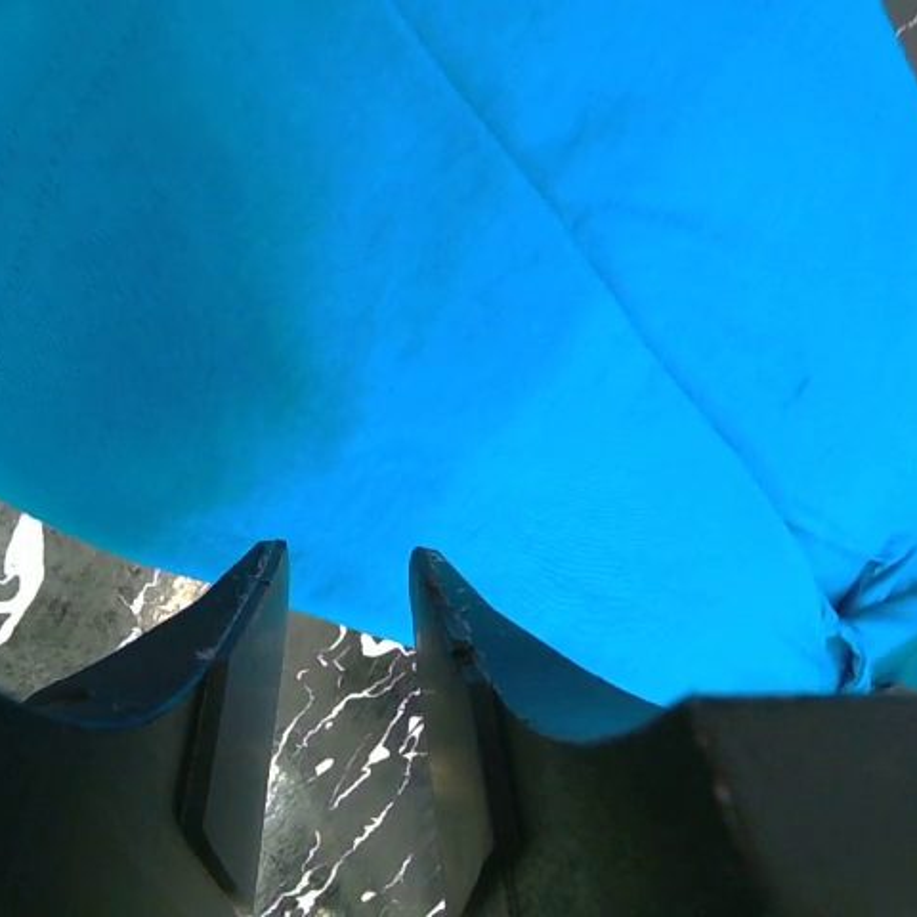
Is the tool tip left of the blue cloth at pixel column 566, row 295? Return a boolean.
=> true
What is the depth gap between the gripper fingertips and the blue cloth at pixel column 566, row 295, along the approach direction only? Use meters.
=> 0.071 meters
